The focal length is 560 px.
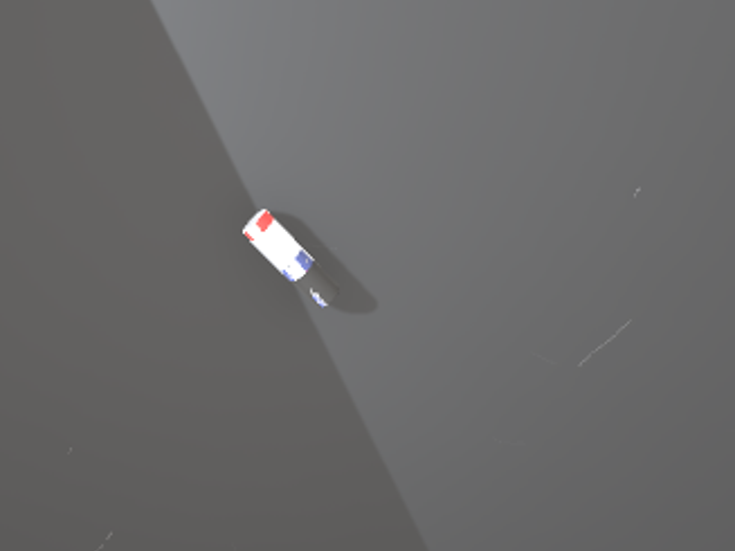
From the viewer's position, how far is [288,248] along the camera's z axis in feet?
1.06

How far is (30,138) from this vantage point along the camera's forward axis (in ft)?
0.96

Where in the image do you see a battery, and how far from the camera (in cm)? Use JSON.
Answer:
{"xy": [291, 259], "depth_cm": 32.6}

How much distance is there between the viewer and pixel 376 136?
0.33 m

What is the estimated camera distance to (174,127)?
30.8 cm

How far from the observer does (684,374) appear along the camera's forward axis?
0.42 meters

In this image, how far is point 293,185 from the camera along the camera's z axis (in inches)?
13.04
